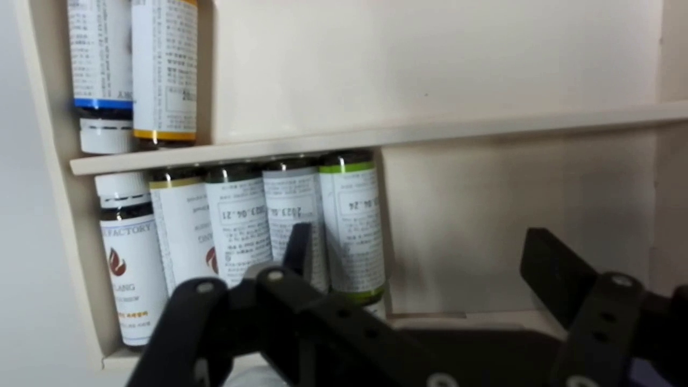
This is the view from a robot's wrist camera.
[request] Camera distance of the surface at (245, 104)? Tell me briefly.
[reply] Maybe 17.8 centimetres.
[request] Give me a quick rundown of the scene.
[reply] A pale, shallow box or shelf with compartments holds several small labelled bottles, all grouped toward the left. The compartments on the right look mostly empty. Black gripper parts cover some of the lower part of the view.
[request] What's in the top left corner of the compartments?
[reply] Two small bottles with printed white labels, at least one with a white cap.
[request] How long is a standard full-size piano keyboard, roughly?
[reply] About 1.2 metres across its 88 keys.
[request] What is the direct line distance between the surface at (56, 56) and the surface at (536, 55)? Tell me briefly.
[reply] 19.8 centimetres
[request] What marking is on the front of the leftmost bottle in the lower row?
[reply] A reddish flame- or leaf-like logo
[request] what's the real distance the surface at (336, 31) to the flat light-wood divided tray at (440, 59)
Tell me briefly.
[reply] About 4.6 centimetres apart.
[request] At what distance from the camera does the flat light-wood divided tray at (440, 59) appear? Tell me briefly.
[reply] Depth: 16.9 centimetres.
